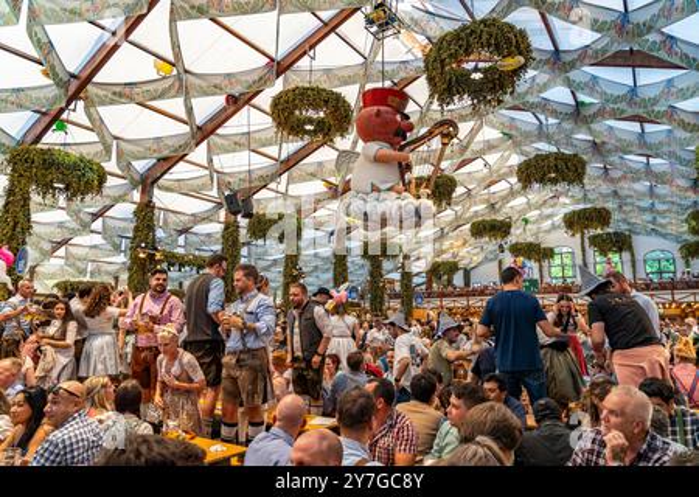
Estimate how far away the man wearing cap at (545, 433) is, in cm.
220.5
